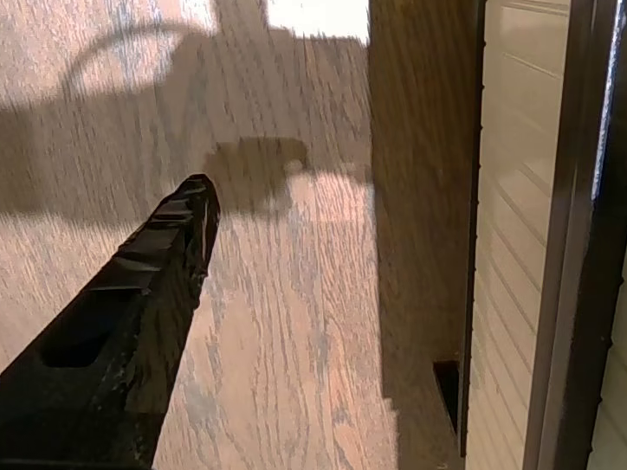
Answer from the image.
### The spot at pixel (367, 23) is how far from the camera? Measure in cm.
37.4

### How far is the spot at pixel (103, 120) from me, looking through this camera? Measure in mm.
398

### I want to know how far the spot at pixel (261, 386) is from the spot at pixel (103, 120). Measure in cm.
25.1

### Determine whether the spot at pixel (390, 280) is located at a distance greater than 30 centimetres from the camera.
Yep

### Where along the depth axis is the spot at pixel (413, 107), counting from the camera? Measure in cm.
39.7

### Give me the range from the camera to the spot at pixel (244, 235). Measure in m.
0.435

